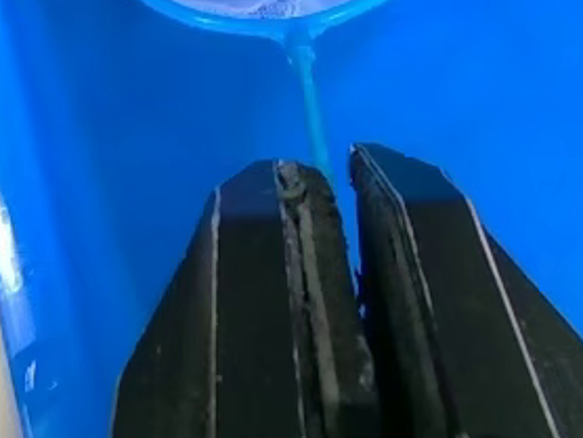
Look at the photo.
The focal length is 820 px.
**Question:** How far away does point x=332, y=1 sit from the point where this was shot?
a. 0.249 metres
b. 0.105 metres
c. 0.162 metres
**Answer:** c

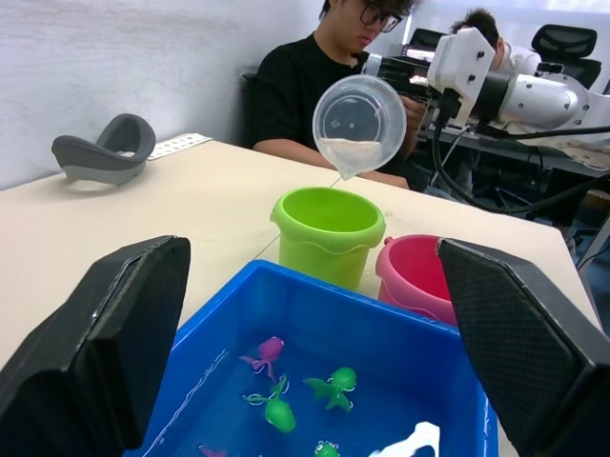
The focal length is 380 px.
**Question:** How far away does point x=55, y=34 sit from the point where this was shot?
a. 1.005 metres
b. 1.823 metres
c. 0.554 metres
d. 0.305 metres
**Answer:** c

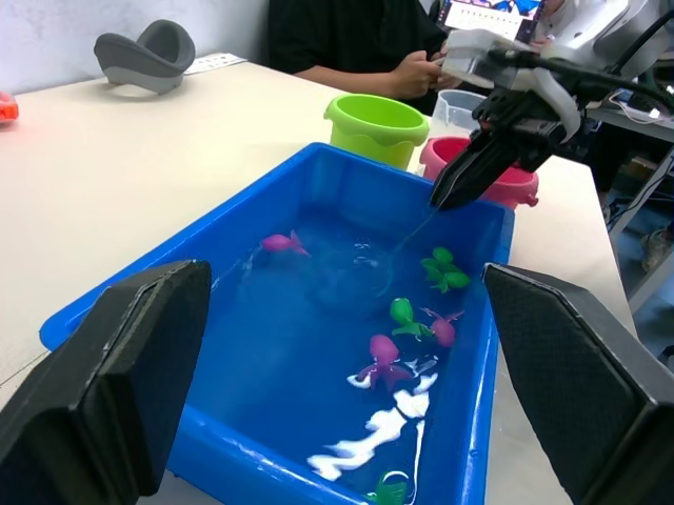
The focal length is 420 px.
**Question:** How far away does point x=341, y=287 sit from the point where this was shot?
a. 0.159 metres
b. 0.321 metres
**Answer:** b

